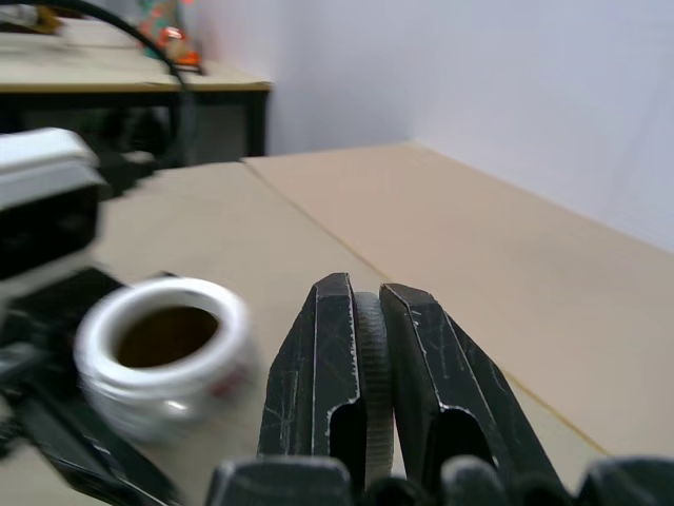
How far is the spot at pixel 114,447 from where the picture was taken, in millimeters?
125 millimeters.
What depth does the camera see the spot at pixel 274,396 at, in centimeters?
6.5 centimeters.
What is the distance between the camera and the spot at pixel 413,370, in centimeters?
6.6 centimeters.
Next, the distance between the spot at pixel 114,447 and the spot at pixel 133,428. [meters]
0.020 meters.
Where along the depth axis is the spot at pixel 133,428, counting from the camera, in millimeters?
113 millimeters.
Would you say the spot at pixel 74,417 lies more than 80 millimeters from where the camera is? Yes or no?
Yes.
